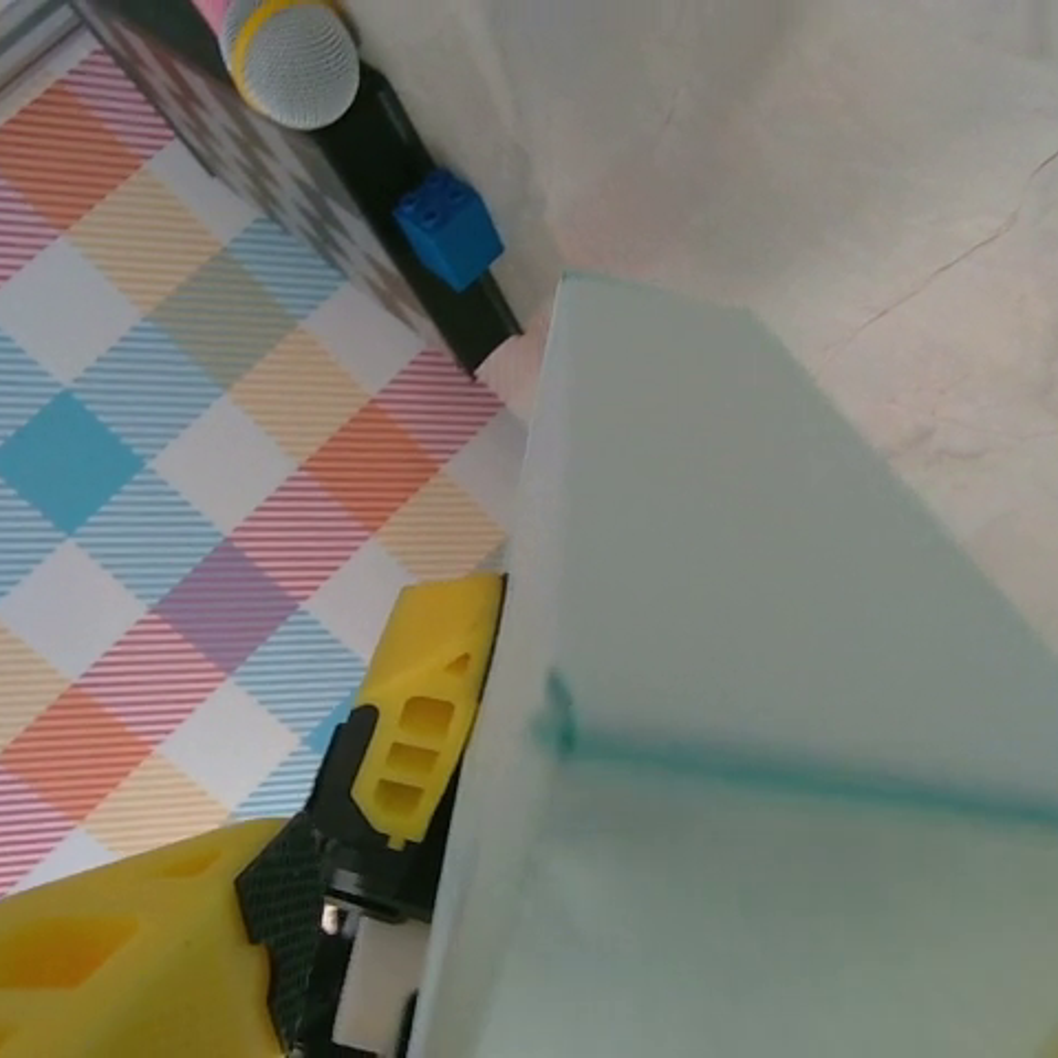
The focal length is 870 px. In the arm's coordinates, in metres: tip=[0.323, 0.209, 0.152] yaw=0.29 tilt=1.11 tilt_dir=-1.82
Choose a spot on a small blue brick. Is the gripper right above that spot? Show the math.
Small blue brick: at (448, 225)
Spot straight below the gripper: right of the image
Gap right in the image ≈ -0.221 m
Gap up in the image ≈ -0.254 m
Image right, in the arm's axes = (cos(yaw), sin(yaw)) = (cos(0.29), sin(0.29)) = (0.958, 0.286)
Image up, in the arm's axes = (-sin(yaw), cos(yaw)) = (-0.286, 0.958)
Move = gap right · image right + gap up · image up = -0.221 · (0.958, 0.286) + (-0.254) · (-0.286, 0.958) = (-0.139, -0.307) m
Goal = tip + move = (0.323, 0.209) + (-0.139, -0.307) = (0.184, -0.098) m
Distance to move = √((-0.139)² + (-0.307)²) = 0.337 m
Lined up (within 0.02 m)? 0.337 ≥ 0.02, so no
